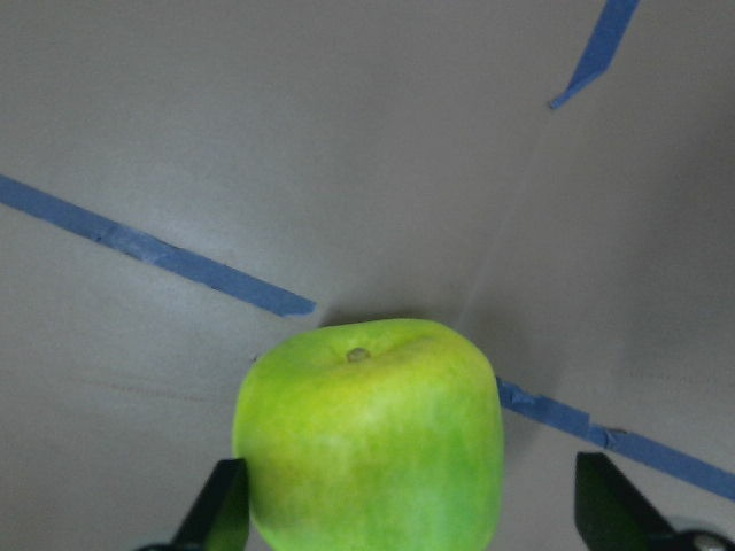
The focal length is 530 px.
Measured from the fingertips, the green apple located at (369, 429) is 34 millimetres away.
